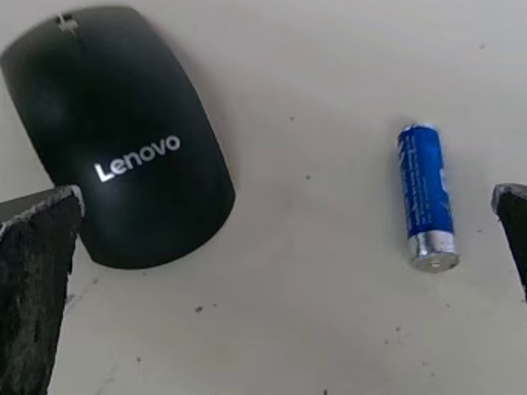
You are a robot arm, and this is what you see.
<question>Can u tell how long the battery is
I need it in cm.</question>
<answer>about 5 cm</answer>
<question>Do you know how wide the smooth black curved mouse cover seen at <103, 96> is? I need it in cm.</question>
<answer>about 5 cm</answer>
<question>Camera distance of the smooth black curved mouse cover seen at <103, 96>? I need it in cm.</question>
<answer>about 19 cm</answer>
